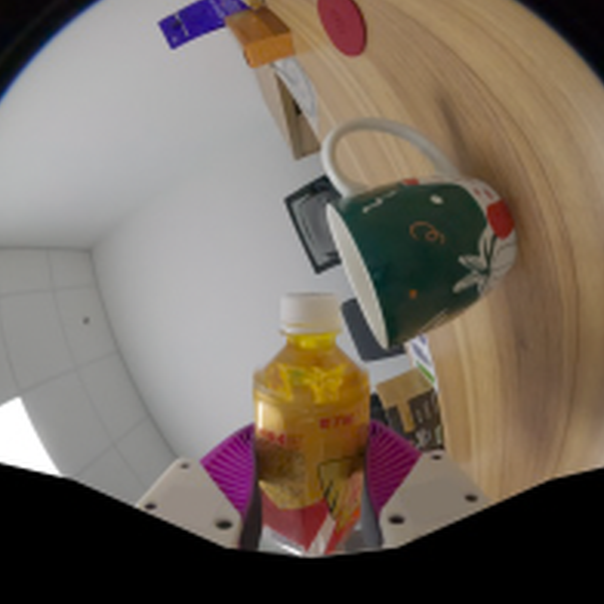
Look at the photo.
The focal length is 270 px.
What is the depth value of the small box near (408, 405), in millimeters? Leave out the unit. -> 411
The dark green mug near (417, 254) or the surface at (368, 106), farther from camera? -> surface at (368, 106)
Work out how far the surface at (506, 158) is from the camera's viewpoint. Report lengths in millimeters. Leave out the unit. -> 91
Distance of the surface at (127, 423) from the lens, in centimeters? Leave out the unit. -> 152.6
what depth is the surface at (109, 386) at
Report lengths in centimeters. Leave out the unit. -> 151.5
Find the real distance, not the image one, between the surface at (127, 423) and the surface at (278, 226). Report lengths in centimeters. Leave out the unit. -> 177.3
